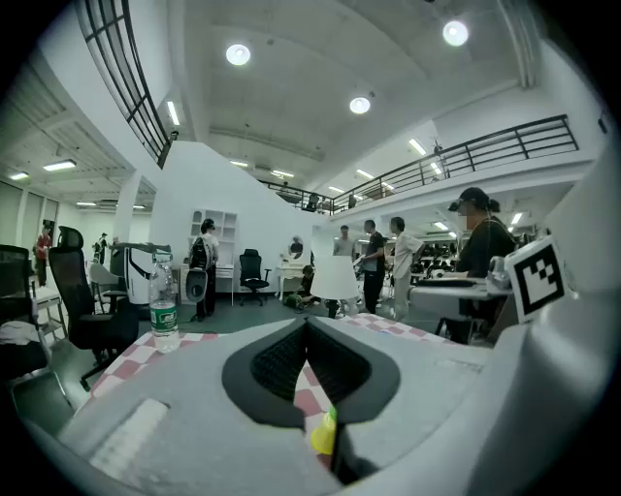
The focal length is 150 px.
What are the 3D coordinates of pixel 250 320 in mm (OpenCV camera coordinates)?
(-887, 1217, 2156)

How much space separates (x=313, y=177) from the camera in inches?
310.79

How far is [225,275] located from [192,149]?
3.154 meters

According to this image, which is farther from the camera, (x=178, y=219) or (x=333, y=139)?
(x=333, y=139)

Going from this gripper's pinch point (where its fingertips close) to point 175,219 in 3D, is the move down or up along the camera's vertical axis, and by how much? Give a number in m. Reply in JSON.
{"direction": "up", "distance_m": 0.609}

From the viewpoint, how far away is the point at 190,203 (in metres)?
2.666

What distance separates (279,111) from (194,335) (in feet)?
20.617

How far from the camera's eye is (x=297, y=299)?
9.248 feet

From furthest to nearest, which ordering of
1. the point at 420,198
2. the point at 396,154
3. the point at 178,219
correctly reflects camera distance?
the point at 396,154 > the point at 420,198 > the point at 178,219

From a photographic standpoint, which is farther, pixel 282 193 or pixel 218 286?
pixel 282 193

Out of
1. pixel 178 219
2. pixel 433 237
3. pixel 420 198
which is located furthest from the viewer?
pixel 433 237

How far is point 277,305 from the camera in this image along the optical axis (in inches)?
115.97

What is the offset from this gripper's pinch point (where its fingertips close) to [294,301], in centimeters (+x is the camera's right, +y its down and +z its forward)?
(-23.3, 108.8, 274.0)

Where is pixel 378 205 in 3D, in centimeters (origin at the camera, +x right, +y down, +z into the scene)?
(214.8, -116.4, 398.0)

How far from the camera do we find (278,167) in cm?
754.2

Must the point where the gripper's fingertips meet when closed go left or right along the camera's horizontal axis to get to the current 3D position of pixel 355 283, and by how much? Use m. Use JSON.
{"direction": "right", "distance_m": 0.204}

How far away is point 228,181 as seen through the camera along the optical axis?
306.7cm

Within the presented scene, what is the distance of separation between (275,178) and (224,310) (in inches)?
304.08

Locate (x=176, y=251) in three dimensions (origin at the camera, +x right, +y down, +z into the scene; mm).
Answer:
(-2697, 127, 2486)

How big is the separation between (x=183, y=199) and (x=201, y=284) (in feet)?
6.913

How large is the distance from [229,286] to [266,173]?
6.798 metres

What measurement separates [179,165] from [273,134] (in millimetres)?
4244

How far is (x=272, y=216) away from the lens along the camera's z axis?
3.604 meters

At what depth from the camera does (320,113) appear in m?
4.097

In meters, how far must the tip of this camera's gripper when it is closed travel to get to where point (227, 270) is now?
2.810

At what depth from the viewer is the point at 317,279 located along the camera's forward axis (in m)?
0.609

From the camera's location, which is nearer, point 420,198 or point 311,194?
point 420,198
